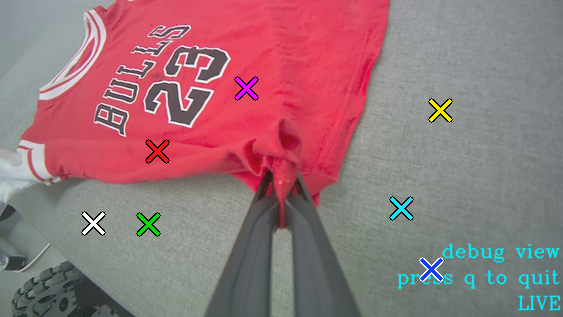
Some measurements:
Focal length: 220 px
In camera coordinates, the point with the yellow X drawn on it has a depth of 150 mm.
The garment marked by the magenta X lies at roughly 197 mm from the camera.
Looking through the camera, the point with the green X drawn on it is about 185 mm away.
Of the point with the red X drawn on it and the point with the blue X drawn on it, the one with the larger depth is the point with the red X drawn on it.
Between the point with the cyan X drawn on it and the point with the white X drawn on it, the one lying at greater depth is the point with the white X drawn on it.
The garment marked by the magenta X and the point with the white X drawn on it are 202 mm apart.
